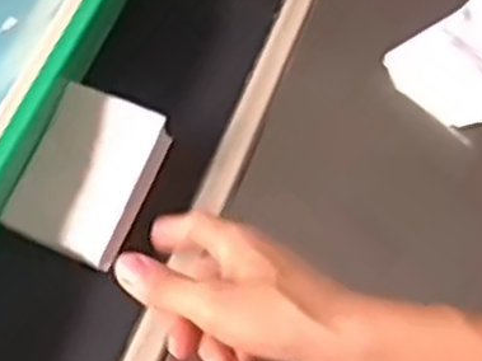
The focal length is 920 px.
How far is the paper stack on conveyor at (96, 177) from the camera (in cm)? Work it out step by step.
Edges: (124, 100), (51, 249)
Actual size ≈ 10.4 cm
Size in the image = √((124 - 51)² + (249 - 100)²) = 166 px
Distance = focal length × actual size / size in the image = 920 × 10.4 / 166 = 57.6 cm
